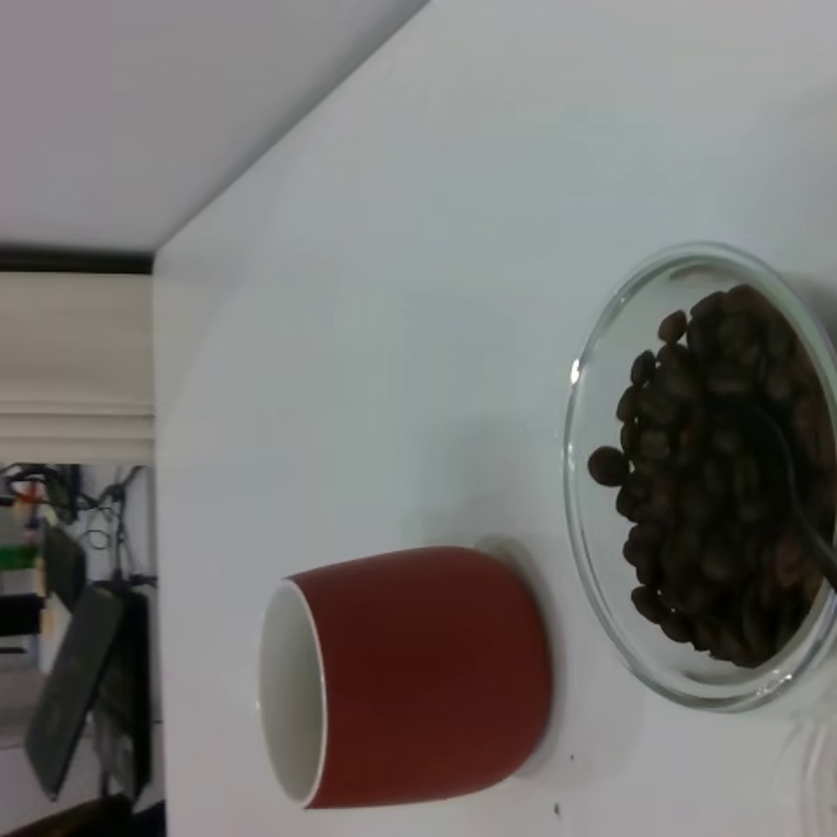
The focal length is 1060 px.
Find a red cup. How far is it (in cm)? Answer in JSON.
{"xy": [405, 661], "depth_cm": 35.9}
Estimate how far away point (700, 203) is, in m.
0.319
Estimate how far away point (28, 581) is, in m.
2.397
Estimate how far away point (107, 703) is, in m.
1.504
